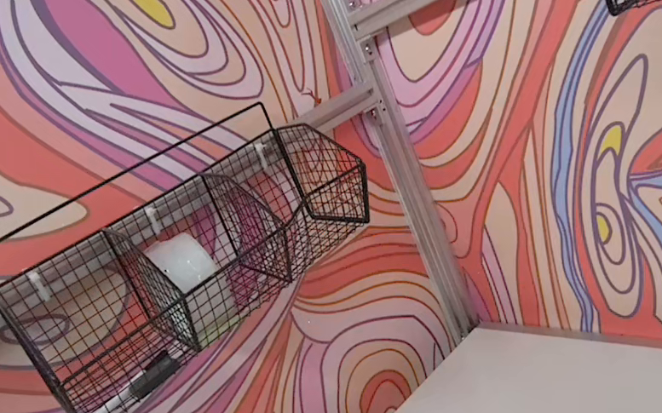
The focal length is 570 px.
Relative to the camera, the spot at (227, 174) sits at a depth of 692 mm.
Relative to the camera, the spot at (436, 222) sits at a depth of 886 mm.
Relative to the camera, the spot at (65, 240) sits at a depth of 607 mm.
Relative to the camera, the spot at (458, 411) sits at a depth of 698 mm.
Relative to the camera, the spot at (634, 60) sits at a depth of 592 mm.
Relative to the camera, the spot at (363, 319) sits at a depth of 824 mm.
